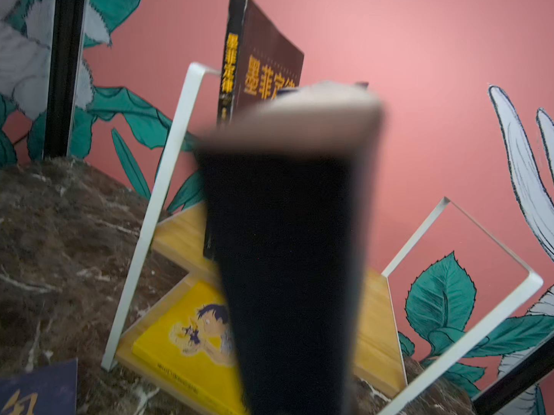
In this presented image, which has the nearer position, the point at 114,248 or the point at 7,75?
the point at 114,248

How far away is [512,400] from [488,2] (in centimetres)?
78.5

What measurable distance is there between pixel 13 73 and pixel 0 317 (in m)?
0.451

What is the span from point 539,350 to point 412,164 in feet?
1.640

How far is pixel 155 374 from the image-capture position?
326 millimetres

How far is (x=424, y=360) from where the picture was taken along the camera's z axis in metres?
0.606

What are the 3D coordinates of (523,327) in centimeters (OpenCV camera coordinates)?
(56.1, 25.5, 51.8)

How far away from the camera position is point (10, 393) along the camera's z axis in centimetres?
27.0

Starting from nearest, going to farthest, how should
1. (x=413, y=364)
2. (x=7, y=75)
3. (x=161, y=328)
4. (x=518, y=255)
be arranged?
(x=413, y=364), (x=161, y=328), (x=518, y=255), (x=7, y=75)

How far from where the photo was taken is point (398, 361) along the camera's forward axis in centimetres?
26.0

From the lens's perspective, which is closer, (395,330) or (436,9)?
(395,330)

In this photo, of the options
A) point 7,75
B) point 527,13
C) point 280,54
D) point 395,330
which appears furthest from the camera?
point 7,75

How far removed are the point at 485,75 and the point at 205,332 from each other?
0.618 meters

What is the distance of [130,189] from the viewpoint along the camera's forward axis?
0.661 metres

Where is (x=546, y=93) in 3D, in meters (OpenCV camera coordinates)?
(0.479, -0.190, 0.410)

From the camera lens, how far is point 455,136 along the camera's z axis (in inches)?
18.39

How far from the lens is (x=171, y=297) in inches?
16.66

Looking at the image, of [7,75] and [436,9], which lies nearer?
[436,9]

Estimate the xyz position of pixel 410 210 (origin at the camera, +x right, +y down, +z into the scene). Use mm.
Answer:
(289, 6, 525)

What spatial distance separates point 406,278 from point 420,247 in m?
0.079

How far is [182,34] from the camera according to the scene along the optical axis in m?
0.550

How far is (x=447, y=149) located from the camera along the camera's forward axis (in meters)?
0.476

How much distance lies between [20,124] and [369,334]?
780mm
